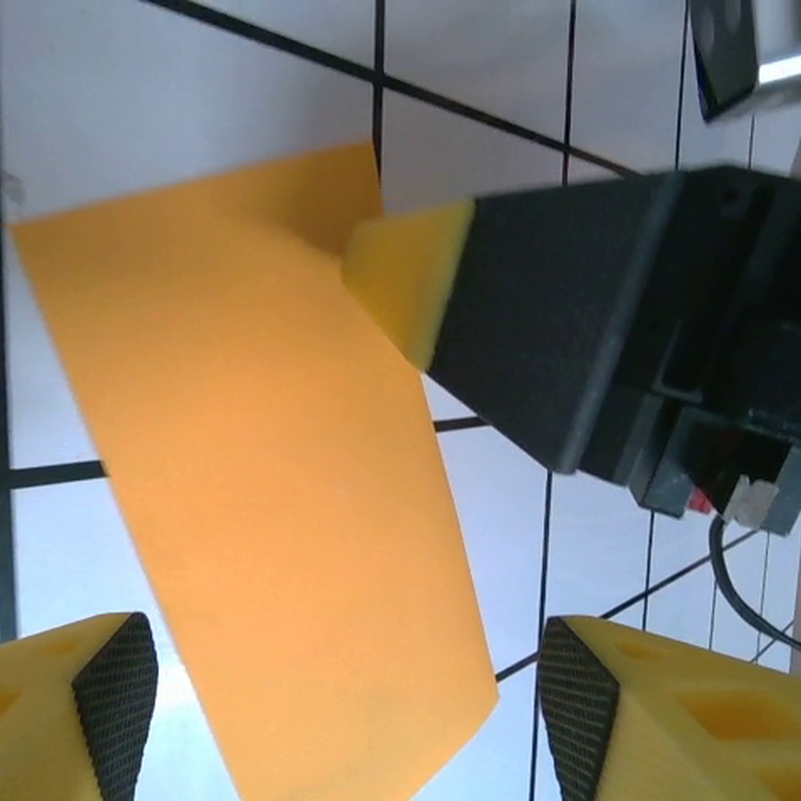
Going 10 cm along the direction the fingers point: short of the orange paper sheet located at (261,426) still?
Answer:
no
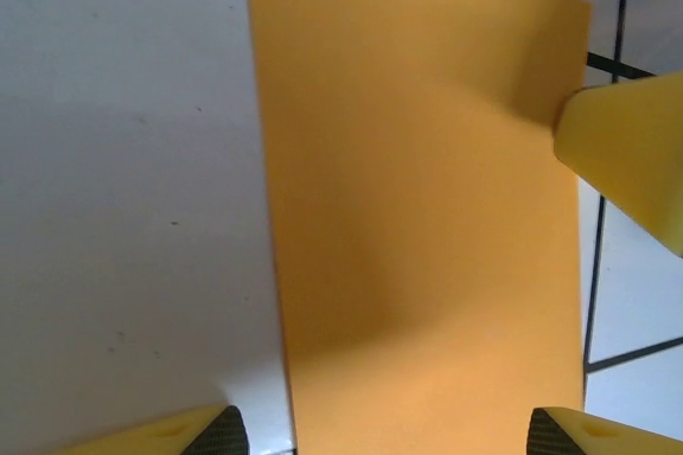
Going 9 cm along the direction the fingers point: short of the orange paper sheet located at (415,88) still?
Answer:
no
